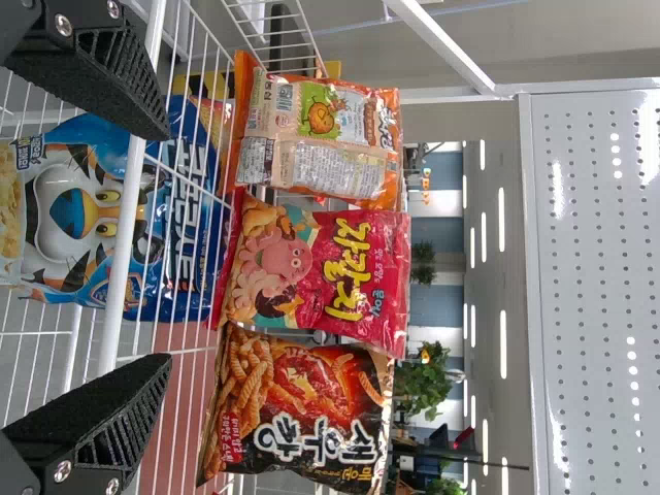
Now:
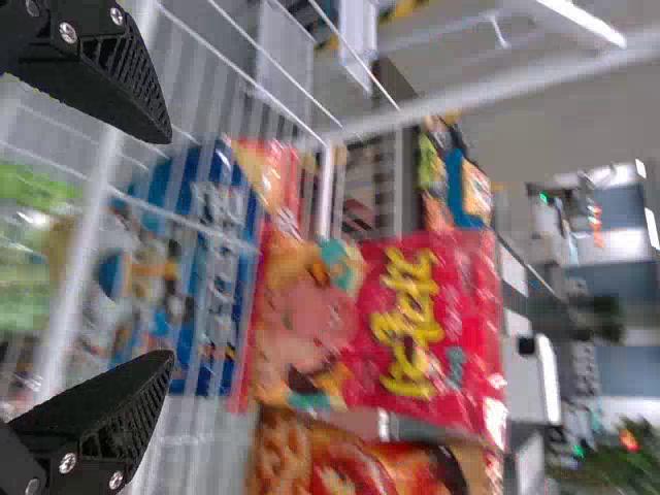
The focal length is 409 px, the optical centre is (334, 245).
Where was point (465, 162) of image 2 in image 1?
hidden
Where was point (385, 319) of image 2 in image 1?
[333, 265]
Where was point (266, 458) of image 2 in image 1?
[237, 363]
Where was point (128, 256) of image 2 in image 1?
[90, 196]
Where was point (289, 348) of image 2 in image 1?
[260, 281]
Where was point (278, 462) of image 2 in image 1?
[247, 365]
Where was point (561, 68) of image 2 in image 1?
[457, 95]
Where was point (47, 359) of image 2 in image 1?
[116, 290]
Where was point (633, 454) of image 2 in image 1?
[426, 367]
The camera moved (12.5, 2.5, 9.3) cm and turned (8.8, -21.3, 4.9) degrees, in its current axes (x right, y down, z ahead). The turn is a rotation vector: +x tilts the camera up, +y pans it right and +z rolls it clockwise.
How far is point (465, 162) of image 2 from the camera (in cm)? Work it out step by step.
Same point in image 1: hidden, so can't triangulate
Depth by eye ≈ 140.6 cm
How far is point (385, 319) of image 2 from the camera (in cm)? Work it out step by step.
Same point in image 1: (333, 265)
Lens distortion: small
With the camera's turn undone = (333, 265) rotated by (-8.8, 21.3, -4.9) degrees = (499, 327)
Shift in x = 499 − 385 = 114 px
Pixels from centre = 499 − 334 = 165 px
Depth = (focal length × move right − pixels from centre × move ahead) / shift = (409 × 12.5 − 165 × 9.3) / 114 = (5112.5 − 1534.5) / 114 = 3578 / 114 = 31.4 cm
